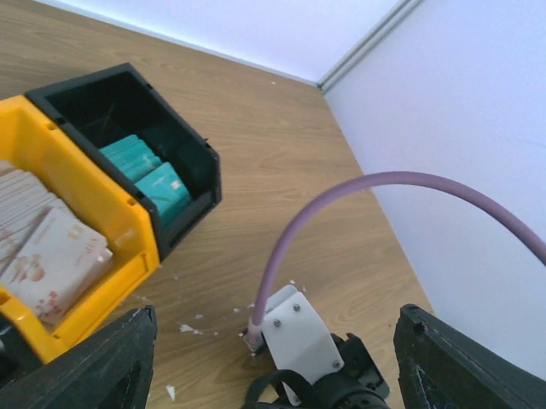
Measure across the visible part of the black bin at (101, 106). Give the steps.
Real size ≈ 18.3 cm
Edges: (82, 77), (200, 219)
Size in the image = √((200 − 82)² + (219 − 77)²) = 185 px
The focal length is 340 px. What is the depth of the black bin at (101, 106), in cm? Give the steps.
Distance = focal length × real size / size in the image = 340 × 18.3 / 185 = 33.6 cm
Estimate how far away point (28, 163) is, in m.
0.302
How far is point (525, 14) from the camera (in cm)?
58.1
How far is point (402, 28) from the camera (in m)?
0.734
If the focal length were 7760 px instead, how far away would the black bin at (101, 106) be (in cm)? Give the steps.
Distance = focal length × real size / size in the image = 7760 × 18.3 / 185 = 767.6 cm
